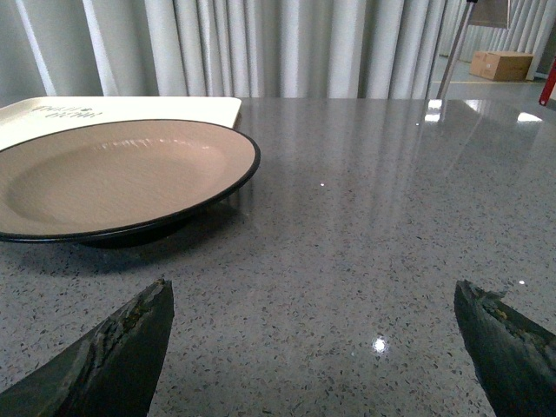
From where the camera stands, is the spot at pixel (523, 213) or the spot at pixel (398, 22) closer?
the spot at pixel (523, 213)

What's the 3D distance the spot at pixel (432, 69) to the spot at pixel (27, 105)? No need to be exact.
75 centimeters

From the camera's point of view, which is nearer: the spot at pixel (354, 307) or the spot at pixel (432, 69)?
the spot at pixel (354, 307)

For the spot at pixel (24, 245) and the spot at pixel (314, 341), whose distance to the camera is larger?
the spot at pixel (24, 245)

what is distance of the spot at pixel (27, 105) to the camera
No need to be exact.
59 centimeters

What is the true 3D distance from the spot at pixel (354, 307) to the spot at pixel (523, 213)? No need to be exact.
21 centimeters

